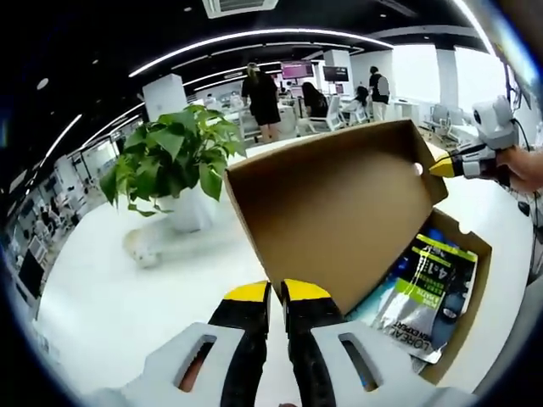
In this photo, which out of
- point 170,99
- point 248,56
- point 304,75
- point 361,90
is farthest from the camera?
point 248,56

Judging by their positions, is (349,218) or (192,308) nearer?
(349,218)

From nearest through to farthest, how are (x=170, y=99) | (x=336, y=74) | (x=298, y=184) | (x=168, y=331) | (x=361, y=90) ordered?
(x=298, y=184) → (x=168, y=331) → (x=361, y=90) → (x=336, y=74) → (x=170, y=99)

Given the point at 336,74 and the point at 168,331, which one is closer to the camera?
the point at 168,331

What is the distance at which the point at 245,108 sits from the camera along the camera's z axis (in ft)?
8.575

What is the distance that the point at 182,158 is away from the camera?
0.299 meters

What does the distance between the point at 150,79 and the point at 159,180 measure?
565.1 centimetres

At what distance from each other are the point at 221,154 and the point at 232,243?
207 mm

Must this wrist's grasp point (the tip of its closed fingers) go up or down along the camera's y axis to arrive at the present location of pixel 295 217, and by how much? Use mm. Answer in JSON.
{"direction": "up", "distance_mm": 38}

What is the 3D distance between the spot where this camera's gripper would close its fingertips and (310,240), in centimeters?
4.2

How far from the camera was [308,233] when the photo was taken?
14.8 centimetres

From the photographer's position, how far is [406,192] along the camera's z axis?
19.8 centimetres

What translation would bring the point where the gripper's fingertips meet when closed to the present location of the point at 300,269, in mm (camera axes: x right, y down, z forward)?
(21, 4, 16)

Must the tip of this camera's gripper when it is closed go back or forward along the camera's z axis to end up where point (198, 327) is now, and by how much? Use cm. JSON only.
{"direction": "back", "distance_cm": 6.9}

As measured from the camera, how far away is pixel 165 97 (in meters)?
3.702

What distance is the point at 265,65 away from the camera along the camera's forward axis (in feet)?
15.006

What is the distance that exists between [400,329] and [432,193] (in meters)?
0.209

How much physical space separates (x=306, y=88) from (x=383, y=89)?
170.7 cm

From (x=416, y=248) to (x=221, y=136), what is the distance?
0.462 m

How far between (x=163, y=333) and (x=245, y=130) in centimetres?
307.7

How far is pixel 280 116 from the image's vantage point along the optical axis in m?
2.842

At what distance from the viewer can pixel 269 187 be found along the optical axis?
146mm

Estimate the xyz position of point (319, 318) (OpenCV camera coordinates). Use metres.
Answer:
(0.018, 0.051, 0.066)

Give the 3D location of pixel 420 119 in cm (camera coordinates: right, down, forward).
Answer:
(385.0, -226.0, 330.8)

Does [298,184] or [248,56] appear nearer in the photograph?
[298,184]

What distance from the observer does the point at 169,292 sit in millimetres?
279

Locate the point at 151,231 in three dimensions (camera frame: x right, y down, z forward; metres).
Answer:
(-0.398, 0.092, 0.457)
